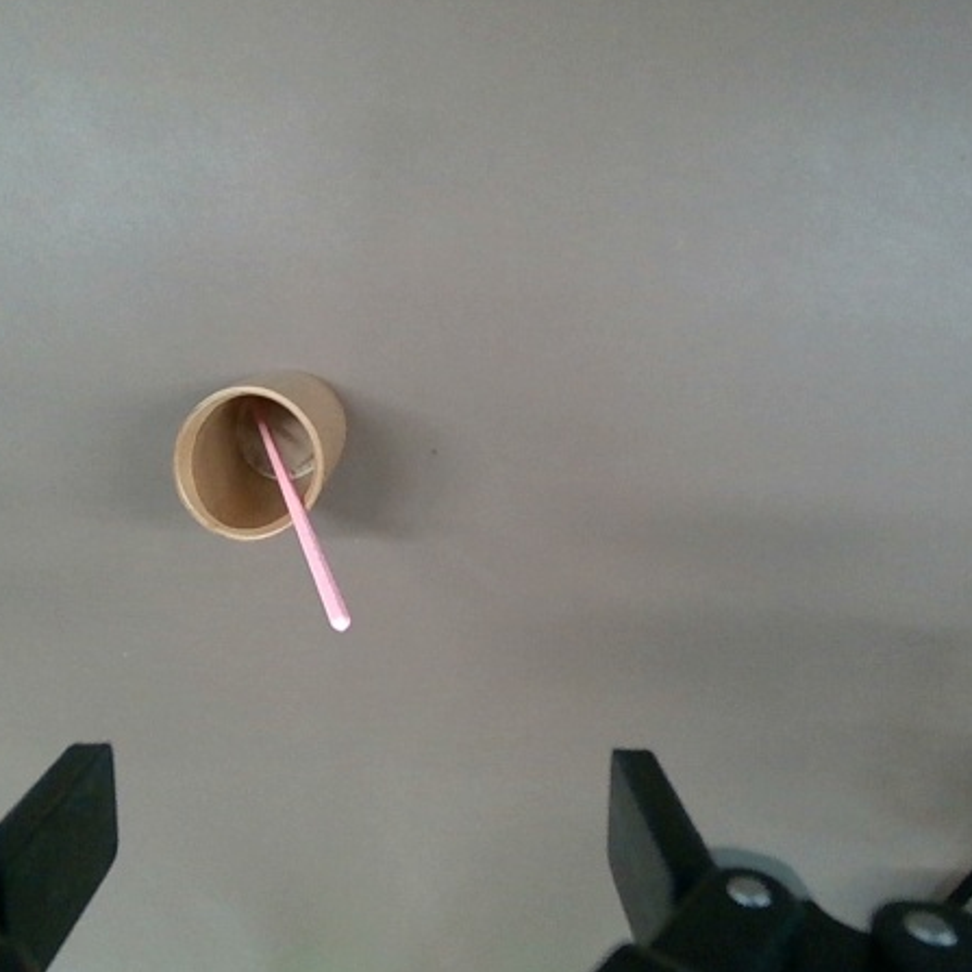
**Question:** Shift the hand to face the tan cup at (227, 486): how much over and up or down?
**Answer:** 0.102 m left / 0.008 m up

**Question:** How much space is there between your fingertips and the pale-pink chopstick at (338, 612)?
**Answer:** 0.225 m

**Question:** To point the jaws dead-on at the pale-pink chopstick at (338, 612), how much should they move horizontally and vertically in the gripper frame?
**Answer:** 0.028 m left / 0.035 m down

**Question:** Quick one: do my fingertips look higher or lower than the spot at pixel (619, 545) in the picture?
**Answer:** lower

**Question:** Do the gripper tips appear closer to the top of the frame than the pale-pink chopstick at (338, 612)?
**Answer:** no

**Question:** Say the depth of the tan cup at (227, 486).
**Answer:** 0.488 m

